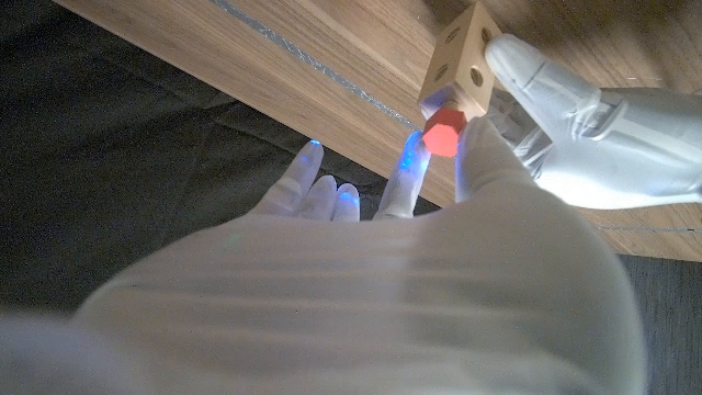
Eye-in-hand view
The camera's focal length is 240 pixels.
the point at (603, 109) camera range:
117 millimetres
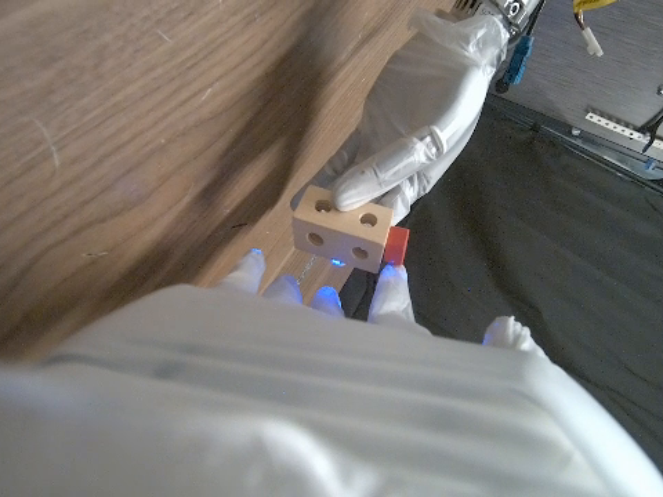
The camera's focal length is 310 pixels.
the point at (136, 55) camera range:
157 millimetres
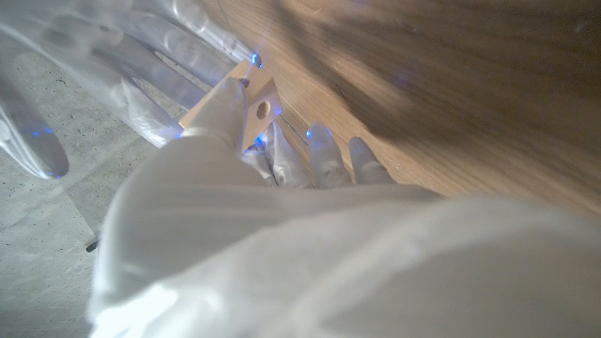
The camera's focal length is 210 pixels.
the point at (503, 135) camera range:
101 millimetres
